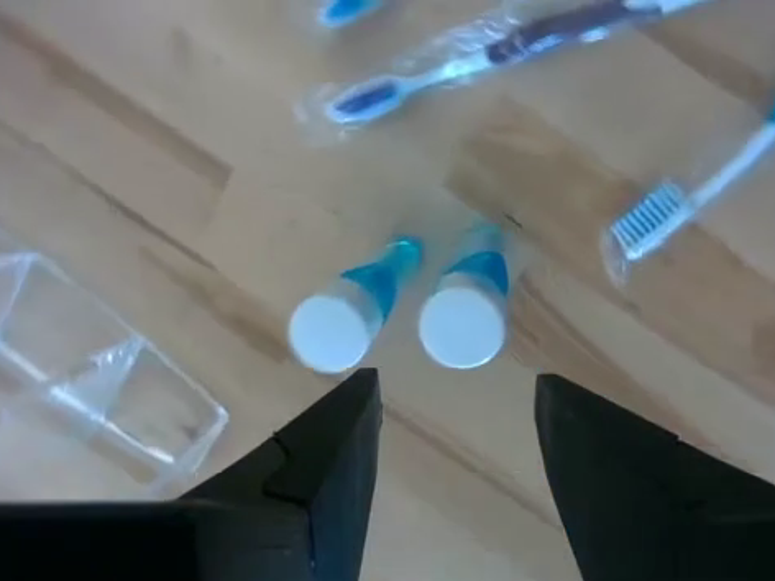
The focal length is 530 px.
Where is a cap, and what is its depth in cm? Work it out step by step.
Pixel: (337, 319)
Endpoints: (294, 351), (377, 309)
Span in the image = √((377 - 294)² + (351 - 309)²) = 93 px
Real span ≈ 2.7 cm
Depth = focal length · real span / span in the image = 530 · 2.7 / 93 = 15.4 cm
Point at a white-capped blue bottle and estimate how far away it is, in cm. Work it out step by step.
Pixel: (465, 306)
Endpoints: (434, 293), (506, 298)
Span in the image = √((506 - 434)² + (298 - 293)²) = 72 px
Real span ≈ 2.0 cm
Depth = focal length · real span / span in the image = 530 · 2.0 / 72 = 14.7 cm
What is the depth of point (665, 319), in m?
0.228
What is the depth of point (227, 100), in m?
0.232
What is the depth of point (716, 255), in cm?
21.9
